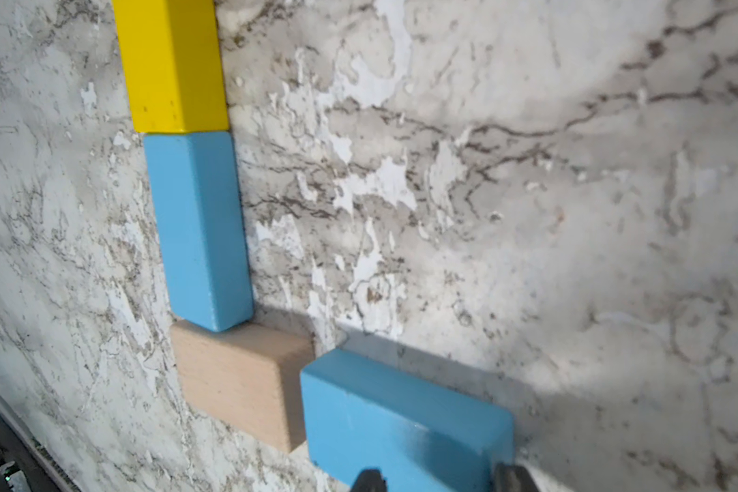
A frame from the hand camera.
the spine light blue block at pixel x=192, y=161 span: 5.7 centimetres
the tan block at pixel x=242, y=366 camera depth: 13.9 centimetres
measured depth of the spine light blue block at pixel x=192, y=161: 13.2 centimetres
